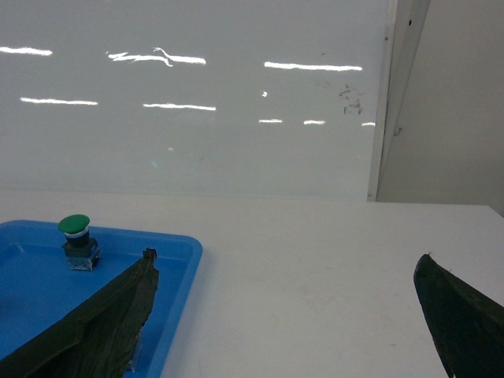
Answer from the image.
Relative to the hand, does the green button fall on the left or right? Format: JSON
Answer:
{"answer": "left"}
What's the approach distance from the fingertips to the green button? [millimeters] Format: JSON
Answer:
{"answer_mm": 266}
